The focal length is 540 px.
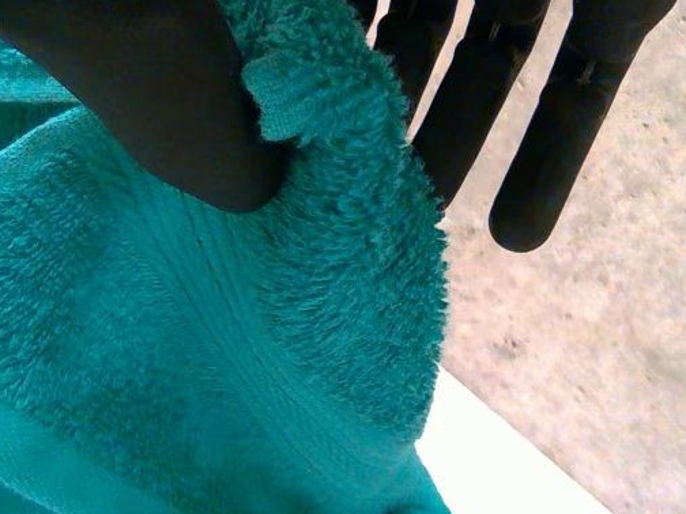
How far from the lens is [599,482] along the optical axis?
0.577 meters

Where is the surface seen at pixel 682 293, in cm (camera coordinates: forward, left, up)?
(51.9, -33.4, -3.5)

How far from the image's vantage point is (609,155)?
0.537 meters

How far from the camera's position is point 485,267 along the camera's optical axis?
608 mm

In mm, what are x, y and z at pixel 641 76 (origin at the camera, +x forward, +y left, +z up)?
(515, -296, 179)

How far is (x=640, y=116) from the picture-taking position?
0.519 metres

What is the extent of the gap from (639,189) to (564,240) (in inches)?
3.45

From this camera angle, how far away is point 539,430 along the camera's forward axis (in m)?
0.599

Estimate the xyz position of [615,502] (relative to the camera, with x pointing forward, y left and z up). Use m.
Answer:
(0.571, -0.290, -0.261)

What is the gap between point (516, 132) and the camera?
57.3 centimetres

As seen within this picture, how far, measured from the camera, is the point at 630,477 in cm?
56.1

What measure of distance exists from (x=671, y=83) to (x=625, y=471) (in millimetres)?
398

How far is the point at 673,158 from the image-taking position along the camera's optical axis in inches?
20.11

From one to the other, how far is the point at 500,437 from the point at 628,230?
10.42 inches

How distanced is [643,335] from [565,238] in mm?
123

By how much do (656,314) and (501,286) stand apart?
0.510 ft

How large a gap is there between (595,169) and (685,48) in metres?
0.138

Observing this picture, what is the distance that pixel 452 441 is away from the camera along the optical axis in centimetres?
60.1
